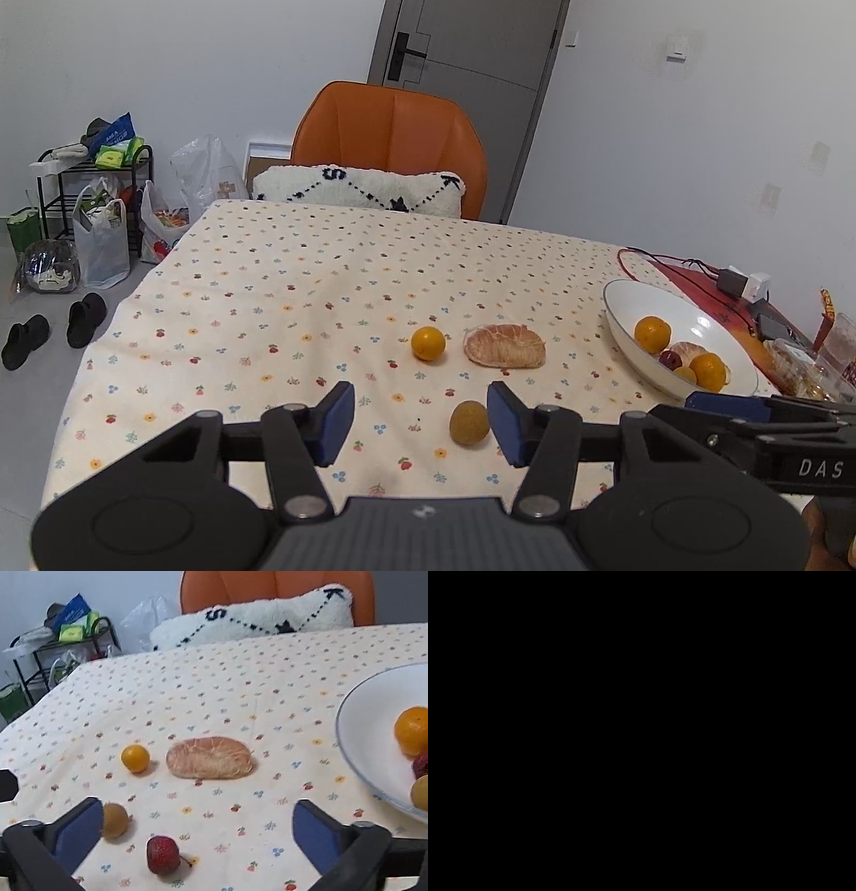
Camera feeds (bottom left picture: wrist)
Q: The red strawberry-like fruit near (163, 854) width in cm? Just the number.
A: 2.1
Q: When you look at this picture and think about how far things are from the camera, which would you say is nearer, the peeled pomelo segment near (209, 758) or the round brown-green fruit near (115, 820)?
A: round brown-green fruit
